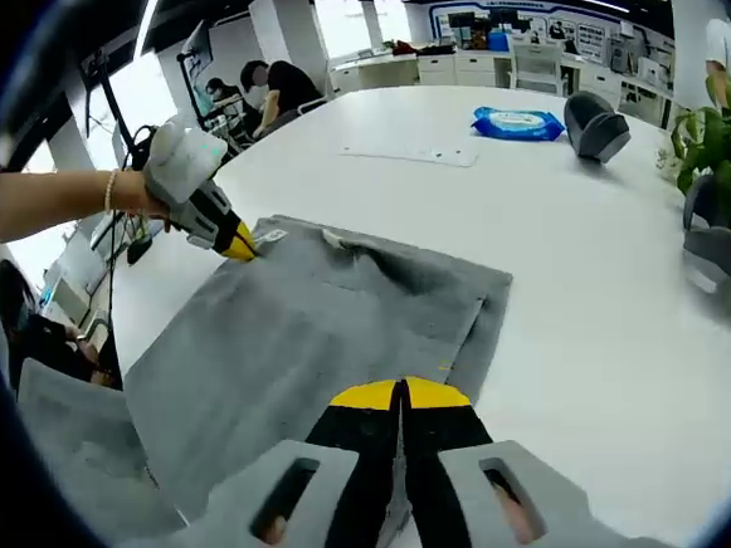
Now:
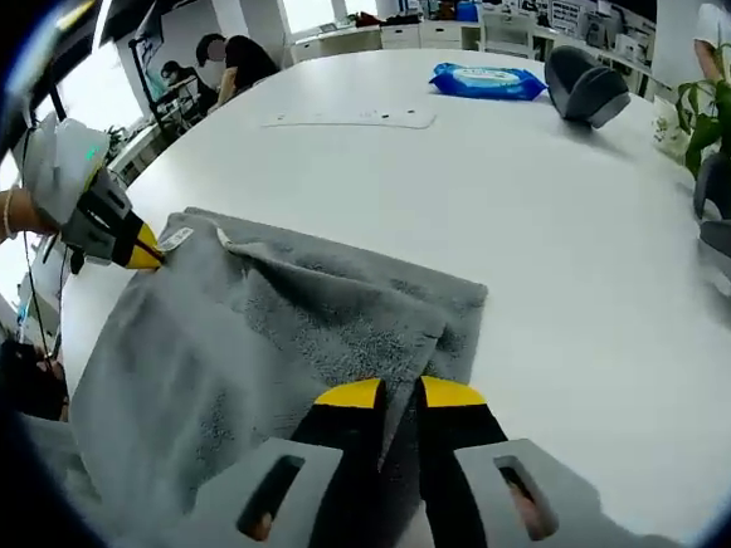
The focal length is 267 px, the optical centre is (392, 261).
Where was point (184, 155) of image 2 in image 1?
[251, 170]
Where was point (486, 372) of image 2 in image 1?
[513, 326]
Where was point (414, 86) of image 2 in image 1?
[457, 127]
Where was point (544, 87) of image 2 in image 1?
[563, 128]
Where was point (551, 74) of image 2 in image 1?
[569, 115]
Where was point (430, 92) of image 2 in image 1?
[472, 134]
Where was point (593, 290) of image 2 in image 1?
[586, 281]
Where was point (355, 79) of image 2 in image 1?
[406, 117]
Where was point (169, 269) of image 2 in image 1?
[265, 260]
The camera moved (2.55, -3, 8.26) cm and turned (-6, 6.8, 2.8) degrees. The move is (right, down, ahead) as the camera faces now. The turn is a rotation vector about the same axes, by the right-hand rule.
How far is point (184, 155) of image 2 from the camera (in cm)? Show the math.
Same point in image 1: (251, 170)
Lens distortion: too large to triangulate
Depth by eye ≈ 40.2 cm
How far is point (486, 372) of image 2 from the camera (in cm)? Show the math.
Same point in image 1: (513, 326)
Lens distortion: too large to triangulate
Depth by eye ≈ 12.0 cm
